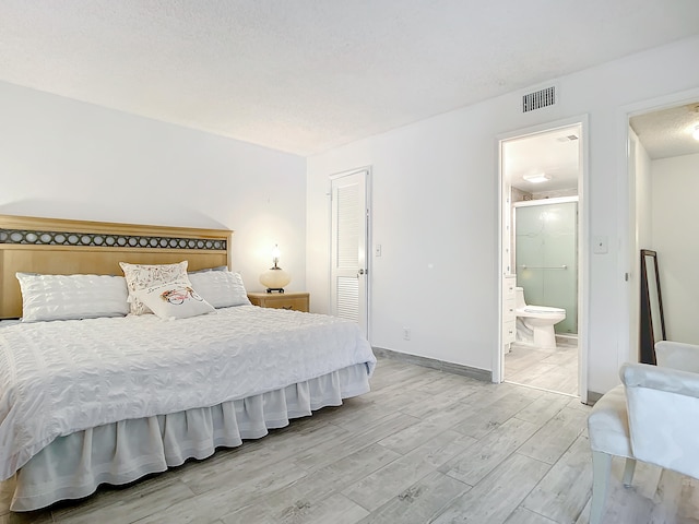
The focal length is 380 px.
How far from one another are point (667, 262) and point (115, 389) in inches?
210

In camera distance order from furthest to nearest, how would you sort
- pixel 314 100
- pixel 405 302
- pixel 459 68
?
1. pixel 405 302
2. pixel 314 100
3. pixel 459 68

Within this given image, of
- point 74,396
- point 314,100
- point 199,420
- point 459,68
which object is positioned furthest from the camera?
point 314,100

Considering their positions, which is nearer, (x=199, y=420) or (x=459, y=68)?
(x=199, y=420)

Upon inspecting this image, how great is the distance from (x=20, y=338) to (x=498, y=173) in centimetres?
368

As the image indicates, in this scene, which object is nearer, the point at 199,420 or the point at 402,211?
the point at 199,420

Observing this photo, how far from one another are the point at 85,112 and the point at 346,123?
2.47 meters

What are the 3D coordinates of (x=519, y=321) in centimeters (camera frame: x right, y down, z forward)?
(236, 83, 534)

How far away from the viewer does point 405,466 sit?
2023 mm

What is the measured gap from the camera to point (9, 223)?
10.3 feet

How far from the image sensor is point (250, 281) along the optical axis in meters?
4.79

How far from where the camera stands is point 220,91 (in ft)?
10.9

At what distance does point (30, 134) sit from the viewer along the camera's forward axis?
130 inches

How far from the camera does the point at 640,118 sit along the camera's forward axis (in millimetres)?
3258

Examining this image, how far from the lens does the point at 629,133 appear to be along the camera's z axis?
2.90m

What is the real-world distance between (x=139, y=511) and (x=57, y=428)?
0.49 m

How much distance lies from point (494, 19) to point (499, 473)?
8.40 feet

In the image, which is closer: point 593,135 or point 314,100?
point 593,135

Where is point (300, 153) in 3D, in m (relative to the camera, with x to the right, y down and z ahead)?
(-0.66, -1.47, 5.22)

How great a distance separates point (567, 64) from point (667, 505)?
282cm

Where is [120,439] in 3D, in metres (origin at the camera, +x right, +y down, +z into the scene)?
(-1.07, 0.83, 1.80)

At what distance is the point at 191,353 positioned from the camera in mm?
2098

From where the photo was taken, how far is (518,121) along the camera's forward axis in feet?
10.9
